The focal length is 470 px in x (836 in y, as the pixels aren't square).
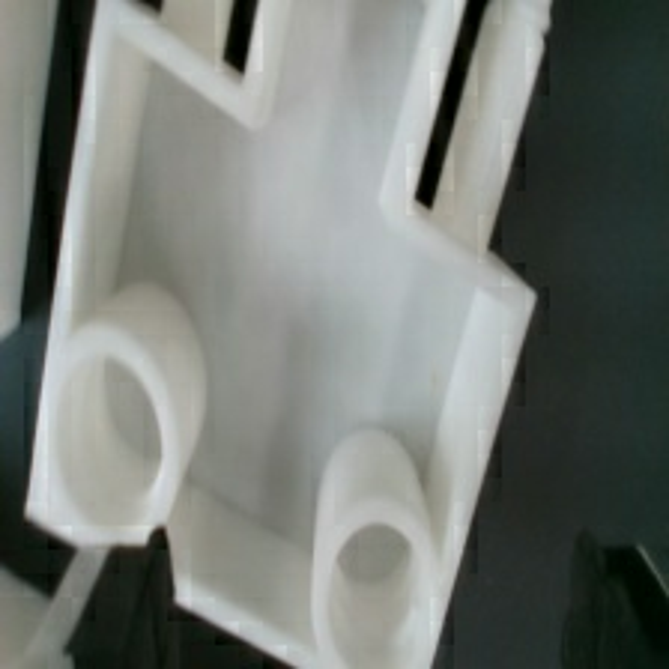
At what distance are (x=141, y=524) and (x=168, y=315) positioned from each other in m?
0.03

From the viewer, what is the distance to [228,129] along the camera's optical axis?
0.414 feet

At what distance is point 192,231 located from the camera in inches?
5.11

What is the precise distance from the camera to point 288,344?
0.443 feet

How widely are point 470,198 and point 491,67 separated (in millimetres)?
18

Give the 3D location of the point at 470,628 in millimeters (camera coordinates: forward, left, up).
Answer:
(153, -42, -54)

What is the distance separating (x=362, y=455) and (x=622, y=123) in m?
0.09

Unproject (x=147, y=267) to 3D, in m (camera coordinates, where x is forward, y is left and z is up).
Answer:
(0.131, 0.053, 0.010)

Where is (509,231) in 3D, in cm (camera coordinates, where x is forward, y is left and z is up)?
(13.4, -4.8, 1.6)

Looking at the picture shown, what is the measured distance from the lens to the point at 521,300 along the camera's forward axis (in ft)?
0.35

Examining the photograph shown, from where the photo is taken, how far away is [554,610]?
0.499 ft

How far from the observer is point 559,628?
153 mm

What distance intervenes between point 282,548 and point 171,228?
0.198ft

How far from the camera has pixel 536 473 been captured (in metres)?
0.14

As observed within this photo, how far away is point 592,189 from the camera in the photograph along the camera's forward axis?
0.13 m

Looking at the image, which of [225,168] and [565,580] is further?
[565,580]

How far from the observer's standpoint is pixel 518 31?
0.355 feet

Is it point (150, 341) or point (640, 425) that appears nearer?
point (150, 341)

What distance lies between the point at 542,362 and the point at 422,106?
2.50 inches

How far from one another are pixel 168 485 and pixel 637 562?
0.10m
